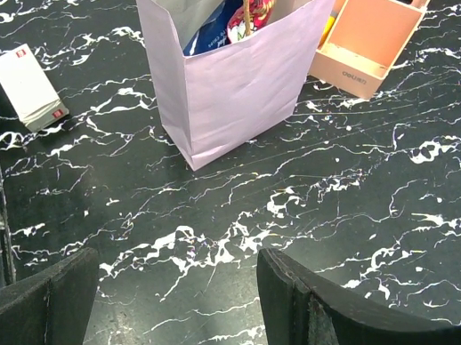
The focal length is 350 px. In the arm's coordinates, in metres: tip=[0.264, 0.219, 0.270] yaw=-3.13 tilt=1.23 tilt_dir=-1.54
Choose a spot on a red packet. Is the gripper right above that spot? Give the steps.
Red packet: pixel (235, 22)
Going straight down, the gripper lands at: (198, 308)
Offset right in the picture ~ 0.040 m
Offset up in the picture ~ 0.225 m
Picture right, in the arm's axes = (cos(yaw), sin(yaw)) = (cos(-3.13), sin(-3.13)) = (-1.000, -0.012)
Picture up, in the arm's axes = (-sin(yaw), cos(yaw)) = (0.012, -1.000)
Move = offset right * picture right + offset up * picture up = 0.040 * (-1.000, -0.012) + 0.225 * (0.012, -1.000) = (-0.037, -0.225) m
Target = tip + move = (0.264, 0.219) + (-0.037, -0.225) = (0.227, -0.006) m
Distance to move = sqrt((-0.037)**2 + (-0.225)**2) = 0.228 m
Lined up (within 0.02 m)? 0.228 >= 0.02, so no
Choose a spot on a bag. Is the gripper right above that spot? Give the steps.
Bag: pixel (221, 96)
Going straight down, the gripper lands at: (198, 308)
Offset right in the picture ~ 0.026 m
Offset up in the picture ~ 0.166 m
Picture right, in the arm's axes = (cos(yaw), sin(yaw)) = (cos(-3.13), sin(-3.13)) = (-1.000, -0.012)
Picture up, in the arm's axes = (-sin(yaw), cos(yaw)) = (0.012, -1.000)
Move = offset right * picture right + offset up * picture up = 0.026 * (-1.000, -0.012) + 0.166 * (0.012, -1.000) = (-0.024, -0.166) m
Target = tip + move = (0.264, 0.219) + (-0.024, -0.166) = (0.240, 0.053) m
Distance to move = sqrt((-0.024)**2 + (-0.166)**2) = 0.168 m
Lined up (within 0.02 m)? 0.168 >= 0.02, so no
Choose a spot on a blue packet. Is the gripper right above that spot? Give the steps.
Blue packet: pixel (211, 37)
Going straight down, the gripper lands at: (198, 308)
Offset right in the picture ~ 0.018 m
Offset up in the picture ~ 0.208 m
Picture right, in the arm's axes = (cos(yaw), sin(yaw)) = (cos(-3.13), sin(-3.13)) = (-1.000, -0.012)
Picture up, in the arm's axes = (-sin(yaw), cos(yaw)) = (0.012, -1.000)
Move = offset right * picture right + offset up * picture up = 0.018 * (-1.000, -0.012) + 0.208 * (0.012, -1.000) = (-0.016, -0.208) m
Target = tip + move = (0.264, 0.219) + (-0.016, -0.208) = (0.248, 0.011) m
Distance to move = sqrt((-0.016)**2 + (-0.208)**2) = 0.209 m
Lined up (within 0.02 m)? 0.209 >= 0.02, so no
